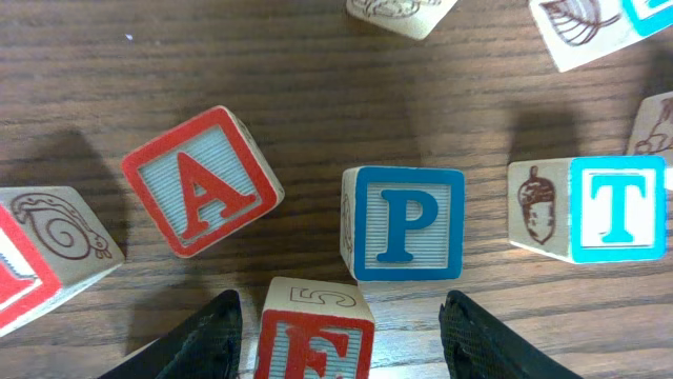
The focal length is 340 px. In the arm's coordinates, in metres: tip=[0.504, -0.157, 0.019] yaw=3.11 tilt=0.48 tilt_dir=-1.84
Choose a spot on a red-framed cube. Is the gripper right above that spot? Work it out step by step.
Red-framed cube: pixel (317, 337)
Going straight down, the gripper lands at: (335, 310)
Error right in the image: about -0.006 m
Error up in the image: about -0.004 m
Image right, in the arm's axes = (cos(yaw), sin(yaw)) = (cos(3.11), sin(3.11)) = (-1.000, 0.032)
Image up, in the arm's axes = (-sin(yaw), cos(yaw)) = (-0.032, -1.000)
Move = error right * image right + error up * image up = -0.006 * (-1.000, 0.032) + (-0.004) * (-0.032, -1.000) = (0.006, 0.004) m
Goal = tip + move = (0.504, -0.157) + (0.006, 0.004) = (0.510, -0.153) m
Length of the move = sqrt(0.006^2 + 0.004^2) = 0.007 m
Lined up (within 0.02 m)? 0.007 < 0.02, so yes
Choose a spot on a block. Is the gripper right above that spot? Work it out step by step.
Block: pixel (204, 182)
Going straight down, the gripper lands at: (335, 310)
Error right in the image: about -0.034 m
Error up in the image: about 0.035 m
Image right, in the arm's axes = (cos(yaw), sin(yaw)) = (cos(3.11), sin(3.11)) = (-1.000, 0.032)
Image up, in the arm's axes = (-sin(yaw), cos(yaw)) = (-0.032, -1.000)
Move = error right * image right + error up * image up = -0.034 * (-1.000, 0.032) + 0.035 * (-0.032, -1.000) = (0.033, -0.036) m
Goal = tip + move = (0.504, -0.157) + (0.033, -0.036) = (0.537, -0.193) m
Length of the move = sqrt(0.033^2 + (-0.036)^2) = 0.049 m
Lined up (within 0.02 m)? 0.049 >= 0.02, so no
